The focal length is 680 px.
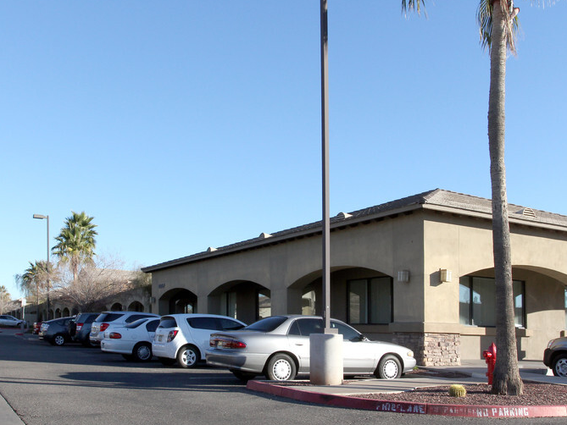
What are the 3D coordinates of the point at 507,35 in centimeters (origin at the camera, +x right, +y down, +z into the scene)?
(416, -330, 1255)

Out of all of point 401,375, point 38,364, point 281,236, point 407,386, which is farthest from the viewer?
point 281,236

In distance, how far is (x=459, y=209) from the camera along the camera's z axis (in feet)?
63.9

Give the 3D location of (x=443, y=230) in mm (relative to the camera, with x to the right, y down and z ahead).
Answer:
(4644, 530, 19585)

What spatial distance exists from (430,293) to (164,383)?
332 inches

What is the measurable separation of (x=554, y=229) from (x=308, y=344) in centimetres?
1153

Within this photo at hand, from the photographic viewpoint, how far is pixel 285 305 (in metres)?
25.0

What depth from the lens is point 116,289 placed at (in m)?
44.5

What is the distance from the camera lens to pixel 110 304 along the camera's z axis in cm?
4450

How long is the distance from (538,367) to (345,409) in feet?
34.7

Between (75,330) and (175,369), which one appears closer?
(175,369)

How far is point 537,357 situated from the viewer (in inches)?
925

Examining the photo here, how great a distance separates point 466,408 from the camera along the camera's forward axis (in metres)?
9.97

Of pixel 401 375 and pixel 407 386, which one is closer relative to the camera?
pixel 407 386

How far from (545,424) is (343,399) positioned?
9.73ft

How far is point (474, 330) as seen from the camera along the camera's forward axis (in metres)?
21.0

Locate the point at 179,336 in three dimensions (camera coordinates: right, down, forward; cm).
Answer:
(-278, 331, 1807)

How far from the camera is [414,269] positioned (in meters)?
19.4

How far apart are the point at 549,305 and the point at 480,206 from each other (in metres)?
6.52

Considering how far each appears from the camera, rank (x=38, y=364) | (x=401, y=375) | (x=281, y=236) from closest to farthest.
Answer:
(x=401, y=375)
(x=38, y=364)
(x=281, y=236)

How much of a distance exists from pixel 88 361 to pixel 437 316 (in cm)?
1053

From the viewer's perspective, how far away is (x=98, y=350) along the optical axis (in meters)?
27.8

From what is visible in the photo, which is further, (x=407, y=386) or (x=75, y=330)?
(x=75, y=330)
